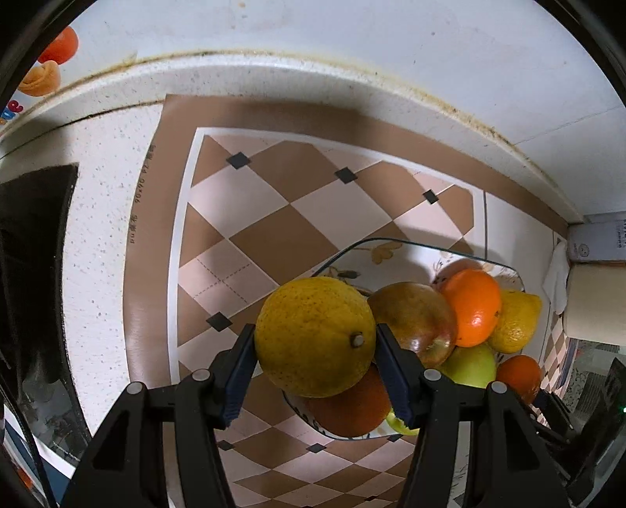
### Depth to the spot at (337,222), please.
17.6 centimeters

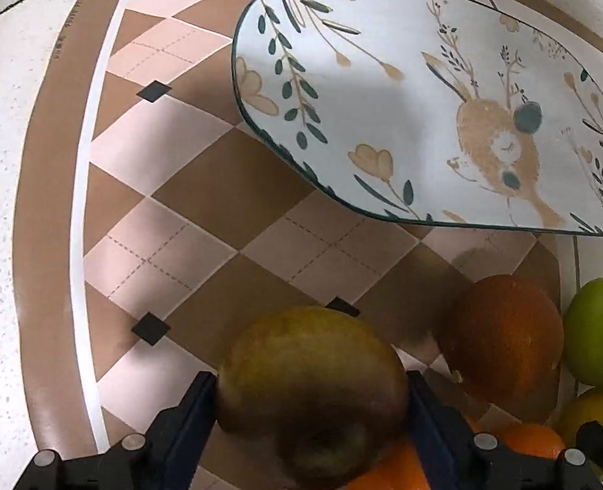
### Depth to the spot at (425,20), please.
16.0 centimeters

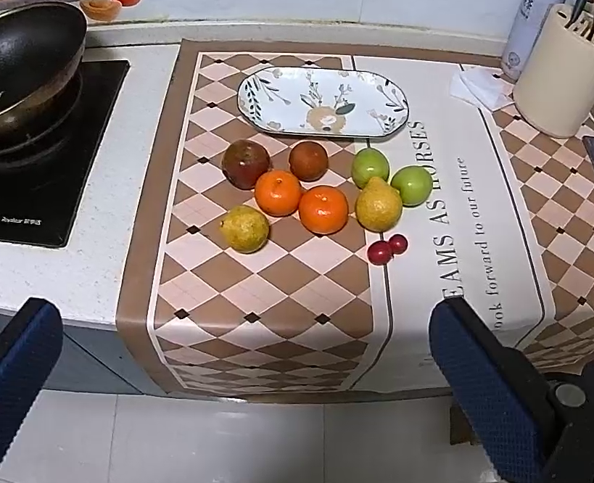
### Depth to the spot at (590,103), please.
63.9 centimeters

